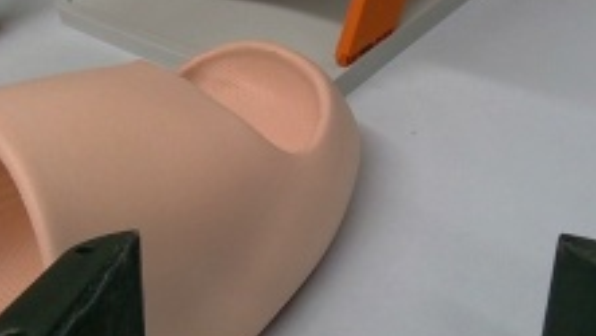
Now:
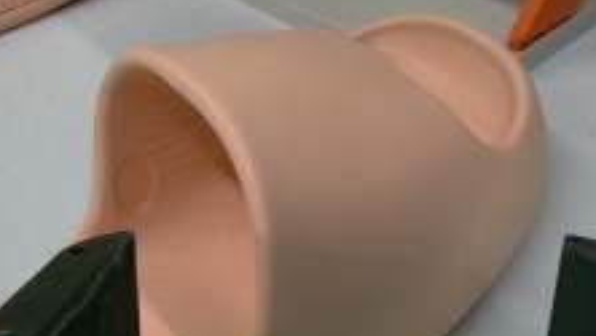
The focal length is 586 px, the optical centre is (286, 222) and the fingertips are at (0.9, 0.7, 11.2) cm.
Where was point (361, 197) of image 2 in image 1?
[151, 212]
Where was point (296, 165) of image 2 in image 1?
[82, 190]
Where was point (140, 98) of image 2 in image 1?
out of view
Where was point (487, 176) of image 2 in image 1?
[285, 179]
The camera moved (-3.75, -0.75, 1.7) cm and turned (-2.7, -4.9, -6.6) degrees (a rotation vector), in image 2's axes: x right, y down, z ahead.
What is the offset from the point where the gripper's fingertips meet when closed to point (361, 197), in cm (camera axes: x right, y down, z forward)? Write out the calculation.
In image 1: (151, 212)
Lens distortion: small
Corrected for the turn = (151, 212) rotated by (2.7, 4.9, 6.6) degrees = (206, 172)
Shift in x = 206 - 361 = -155 px
Pixels from centre = 206 - 286 = -80 px
Depth = (focal length * move right - pixels from centre * move ahead) / shift = (586 * (-3.75) - (-80) * 1.7) / (-155) = (-2197.5 - (-136)) / (-155) = -2061.5 / (-155) = 13.3 cm
Right of the camera = (x - centre x) * depth / focal length = (361 - 286) * 13.3 / 586 = 1.7 cm
Down from the camera = (y - centre y) * depth / focal length = (197 - 222) * 13.3 / 586 = -0.6 cm
From the fingertips = (right, down, depth) - fingertips = (1.7, -0.6, 13.3) - (0.9, 0.7, 11.2) = (0.8, -1.3, 2.1) cm
Would the fingertips close on that exact spot? no
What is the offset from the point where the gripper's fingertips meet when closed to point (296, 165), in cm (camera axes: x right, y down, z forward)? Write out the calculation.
In image 1: (82, 190)
Lens distortion: small
Corrected for the turn = (82, 190) rotated by (2.7, 4.9, 6.6) degrees = (142, 143)
Shift in x = 142 - 296 = -154 px
Pixels from centre = 142 - 286 = -144 px
Depth = (focal length * move right - pixels from centre * move ahead) / shift = (586 * (-3.75) - (-144) * 1.7) / (-154) = (-2197.5 - (-244.8)) / (-154) = -1952.7 / (-154) = 12.7 cm
Right of the camera = (x - centre x) * depth / focal length = (296 - 286) * 12.7 / 586 = 0.2 cm
Down from the camera = (y - centre y) * depth / focal length = (165 - 222) * 12.7 / 586 = -1.2 cm
From the fingertips = (right, down, depth) - fingertips = (0.2, -1.2, 12.7) - (0.9, 0.7, 11.2) = (-0.7, -1.9, 1.5) cm
Would the fingertips close on that exact spot? no
